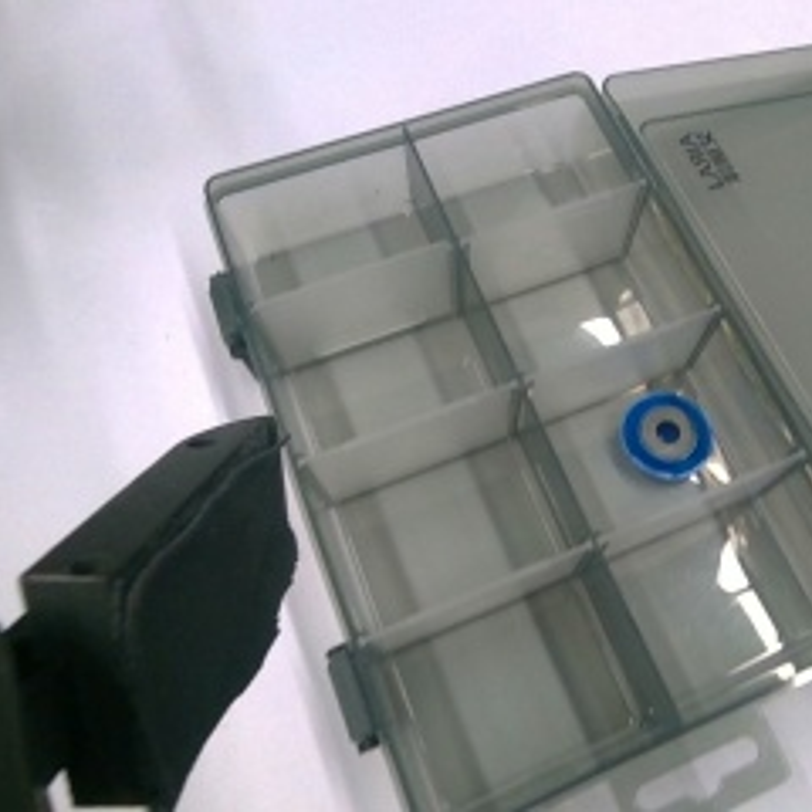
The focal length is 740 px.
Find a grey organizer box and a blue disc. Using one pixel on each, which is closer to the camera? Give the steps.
Grey organizer box: pixel (732, 235), depth ≈ 26.6 cm
Blue disc: pixel (668, 441), depth ≈ 23.6 cm
Compare the depths: 23.6 < 26.6
Answer: blue disc
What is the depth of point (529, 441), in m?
0.220
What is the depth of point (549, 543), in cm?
22.5
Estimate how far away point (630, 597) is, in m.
0.220
